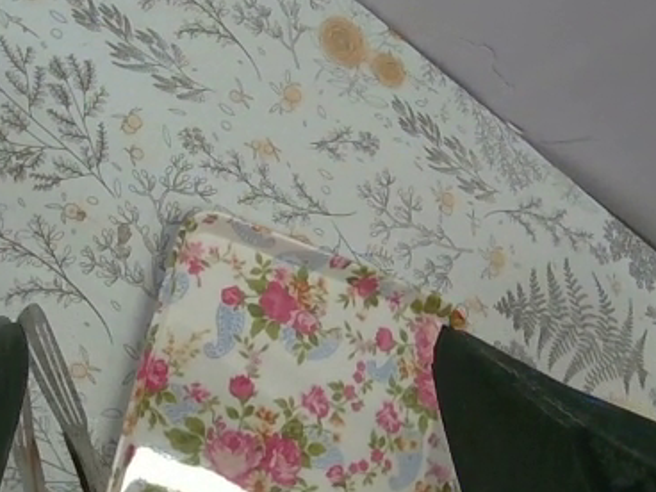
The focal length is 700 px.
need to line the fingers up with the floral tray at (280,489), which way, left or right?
Hmm, right.
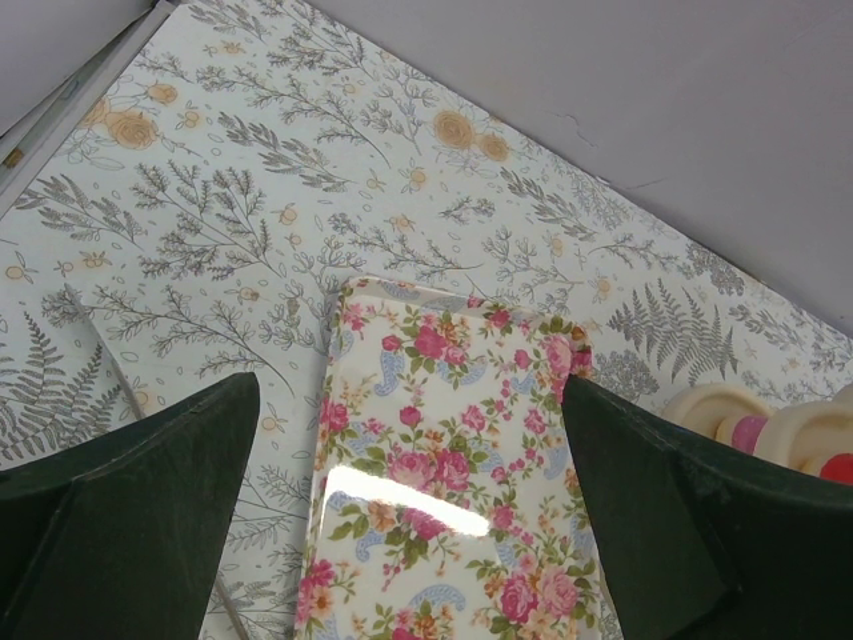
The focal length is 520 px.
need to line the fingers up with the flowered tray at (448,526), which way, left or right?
Hmm, right.
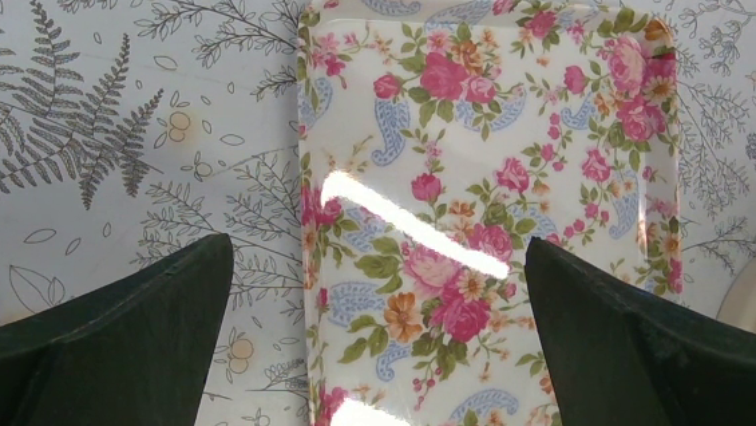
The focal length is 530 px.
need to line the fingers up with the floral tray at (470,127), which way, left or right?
Hmm, right.
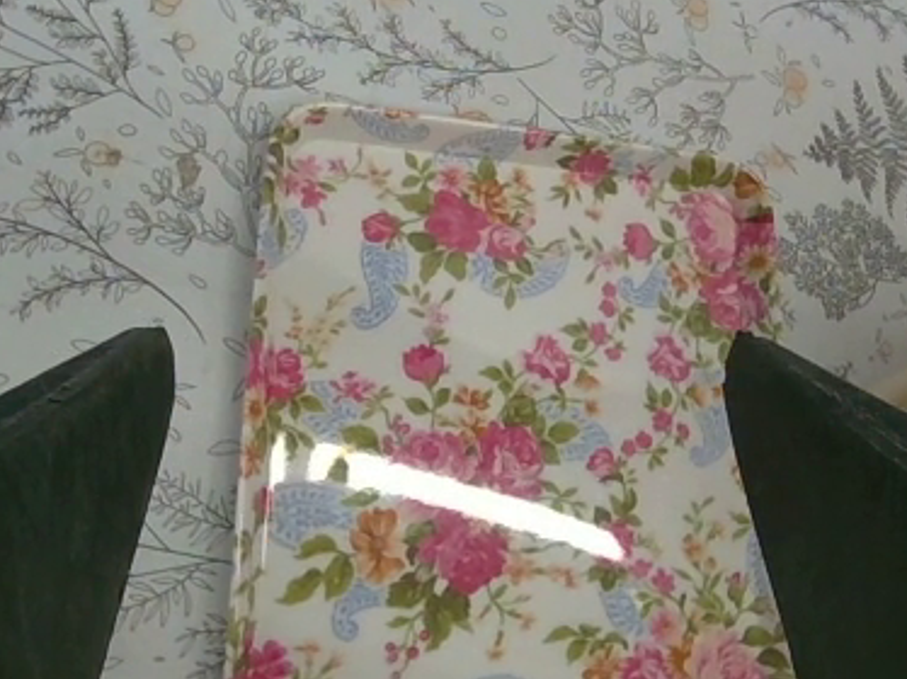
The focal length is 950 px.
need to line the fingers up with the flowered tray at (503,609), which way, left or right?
Hmm, right.
